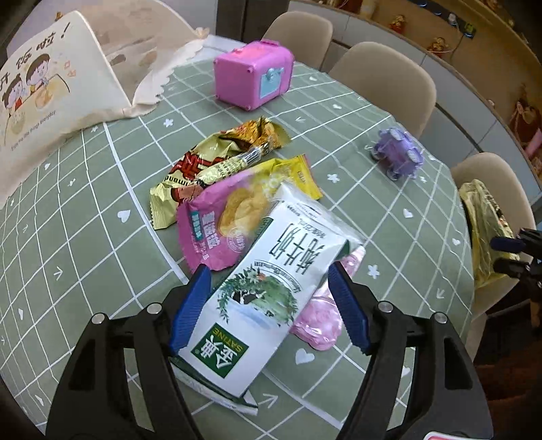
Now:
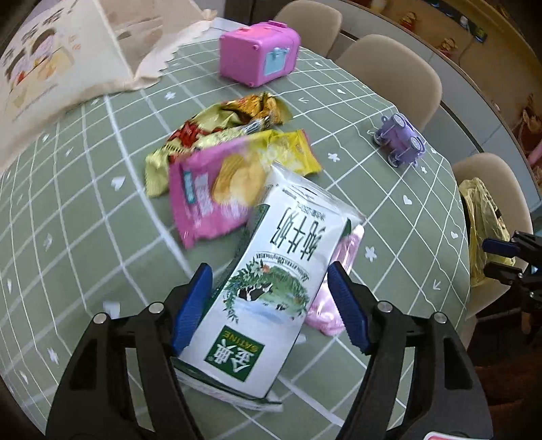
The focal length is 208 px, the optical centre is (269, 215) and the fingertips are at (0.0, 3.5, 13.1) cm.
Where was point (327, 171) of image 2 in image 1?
[327, 193]
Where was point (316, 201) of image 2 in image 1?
[319, 220]
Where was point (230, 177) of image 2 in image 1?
[235, 210]
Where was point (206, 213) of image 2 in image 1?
[213, 247]
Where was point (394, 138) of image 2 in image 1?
[392, 152]
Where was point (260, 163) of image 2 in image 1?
[263, 192]
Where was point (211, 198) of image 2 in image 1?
[218, 232]
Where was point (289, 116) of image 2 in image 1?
[287, 139]
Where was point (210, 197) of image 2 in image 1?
[217, 232]
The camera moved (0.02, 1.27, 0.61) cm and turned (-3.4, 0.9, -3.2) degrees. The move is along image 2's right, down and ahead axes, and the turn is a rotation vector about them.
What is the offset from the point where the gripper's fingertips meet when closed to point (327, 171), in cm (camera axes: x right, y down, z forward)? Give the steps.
Match in image 1: (327, 193)
Lens distortion: too large to triangulate
Depth by eye ≈ 19.9 cm
Right of the camera ≈ 5.8 cm
Down from the camera ≈ -4.4 cm
From the fingertips = (right, down, depth) - fingertips = (5.8, -4.4, 19.9) - (0.0, 3.5, 13.1) = (5.8, -7.9, 6.8) cm
Between the fingers? no
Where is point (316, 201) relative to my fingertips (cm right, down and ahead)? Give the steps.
Match in image 1: (319, 220)
Lens distortion: too large to triangulate
Depth by eye ≈ 14.1 cm
Right of the camera = (x - centre x) × depth / focal length = (316 - 269) × 14.1 / 208 = 3.2 cm
Down from the camera = (y - centre y) × depth / focal length = (201 - 215) × 14.1 / 208 = -0.9 cm
From the fingertips = (right, down, depth) - fingertips = (3.2, -0.9, 14.1) - (0.0, 3.5, 13.1) = (3.2, -4.4, 1.0) cm
Between the fingers? no
